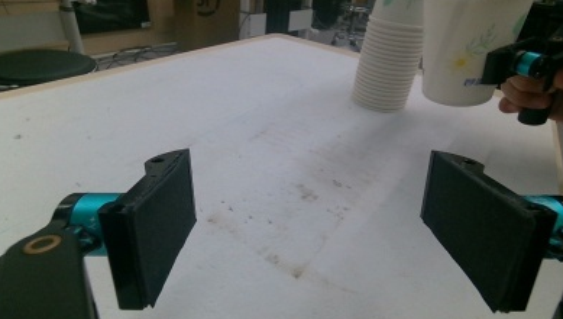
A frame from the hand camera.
1. What's the camera's distance to the surface at [175, 274]? [inches]
7.0 inches
2. What's the camera's distance to the surface at [64, 129]? [inches]
11.6 inches
3. I'm trying to figure out how much farther back the surface at [87, 32] is than the surface at [45, 100]. Any idea? [inches]
75.0 inches
